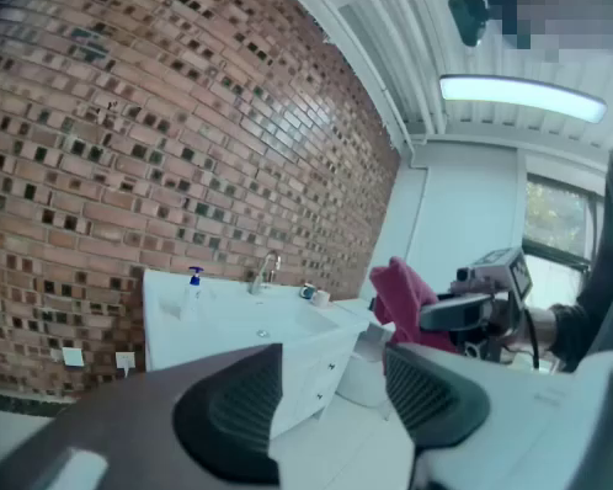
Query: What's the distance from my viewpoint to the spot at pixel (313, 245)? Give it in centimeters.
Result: 127.6
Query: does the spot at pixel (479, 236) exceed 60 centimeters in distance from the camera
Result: yes
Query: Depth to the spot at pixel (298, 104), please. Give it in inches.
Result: 36.5
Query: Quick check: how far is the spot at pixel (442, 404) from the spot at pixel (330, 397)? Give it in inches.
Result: 51.2
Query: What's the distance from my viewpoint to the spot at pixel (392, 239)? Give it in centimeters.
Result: 189.6
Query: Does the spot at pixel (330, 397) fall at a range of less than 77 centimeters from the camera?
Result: no
